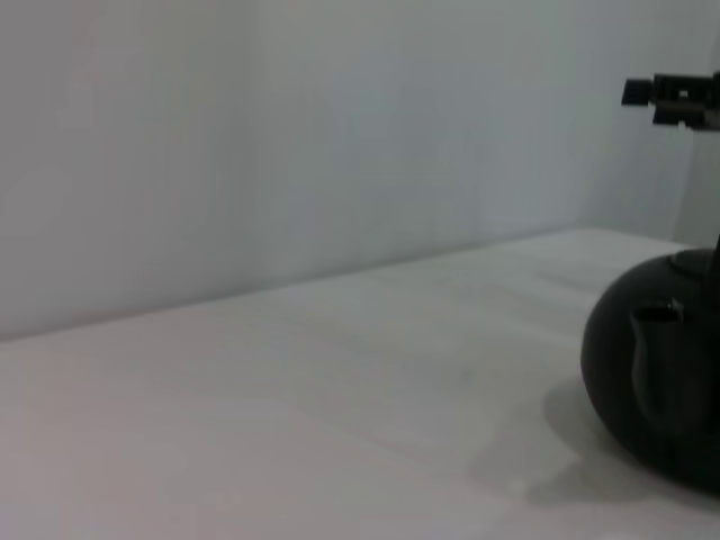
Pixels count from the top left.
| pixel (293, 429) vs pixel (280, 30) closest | Pixel (293, 429) |
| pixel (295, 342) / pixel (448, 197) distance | 0.277 meters |
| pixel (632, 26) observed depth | 0.748 meters |
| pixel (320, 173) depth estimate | 0.530 meters |
